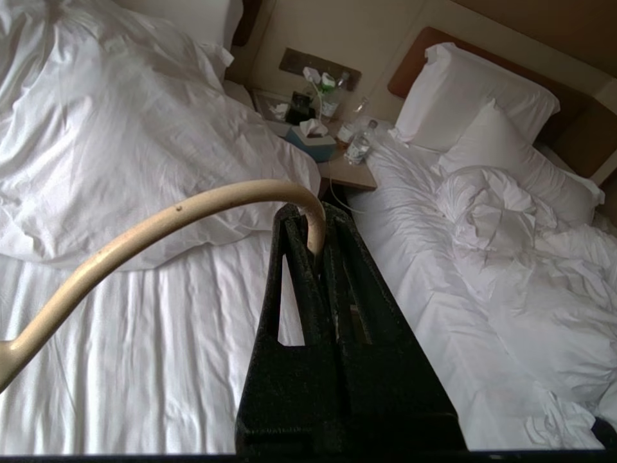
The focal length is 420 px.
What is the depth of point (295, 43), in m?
1.57
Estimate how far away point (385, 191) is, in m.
1.56
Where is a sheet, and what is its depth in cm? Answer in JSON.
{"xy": [128, 388], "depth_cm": 69.8}
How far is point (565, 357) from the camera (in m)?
0.97
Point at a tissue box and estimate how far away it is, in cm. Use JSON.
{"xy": [319, 145], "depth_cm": 148.8}
